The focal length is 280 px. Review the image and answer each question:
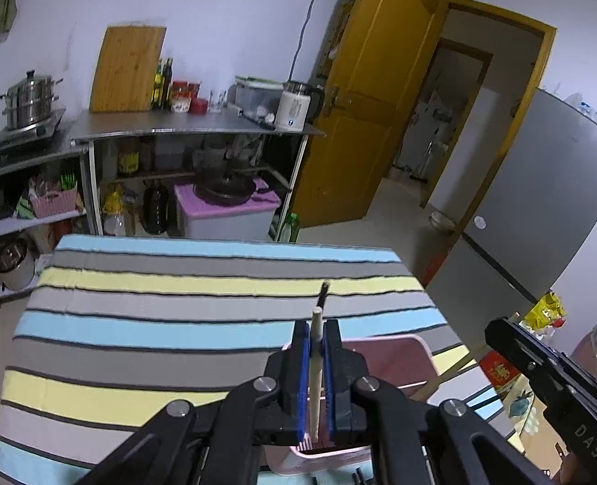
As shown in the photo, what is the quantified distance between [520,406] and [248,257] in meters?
1.044

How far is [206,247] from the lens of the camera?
0.511 meters

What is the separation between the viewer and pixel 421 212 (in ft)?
9.410

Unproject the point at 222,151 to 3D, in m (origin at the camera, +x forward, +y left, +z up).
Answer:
(1.457, 0.419, 0.504)

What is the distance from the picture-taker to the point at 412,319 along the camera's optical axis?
0.465 metres

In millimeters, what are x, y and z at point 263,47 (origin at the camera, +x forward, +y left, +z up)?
(1298, 214, 1098)

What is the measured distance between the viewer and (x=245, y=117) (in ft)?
4.291

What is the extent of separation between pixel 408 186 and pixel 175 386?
3.620 meters

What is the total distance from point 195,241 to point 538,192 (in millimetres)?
1173

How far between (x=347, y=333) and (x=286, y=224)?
4.184 ft

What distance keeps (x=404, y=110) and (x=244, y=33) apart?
1199 mm

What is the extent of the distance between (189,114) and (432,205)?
8.862 feet

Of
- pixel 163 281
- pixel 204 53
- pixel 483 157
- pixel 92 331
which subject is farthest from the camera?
pixel 483 157

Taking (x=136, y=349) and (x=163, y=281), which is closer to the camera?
(x=136, y=349)

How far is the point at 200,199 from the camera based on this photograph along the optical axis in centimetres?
132.7

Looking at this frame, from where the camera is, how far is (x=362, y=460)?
24.9 centimetres

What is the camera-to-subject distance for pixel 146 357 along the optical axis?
292 millimetres

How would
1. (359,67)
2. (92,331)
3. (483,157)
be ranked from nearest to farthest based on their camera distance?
(92,331)
(359,67)
(483,157)

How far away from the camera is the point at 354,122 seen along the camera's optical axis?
157.4 cm

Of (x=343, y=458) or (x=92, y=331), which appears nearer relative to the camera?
(x=343, y=458)

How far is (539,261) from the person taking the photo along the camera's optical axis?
2.686 feet

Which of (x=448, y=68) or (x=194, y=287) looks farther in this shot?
(x=448, y=68)

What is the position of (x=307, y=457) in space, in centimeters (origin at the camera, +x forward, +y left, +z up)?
(16.8, -0.4, -16.3)
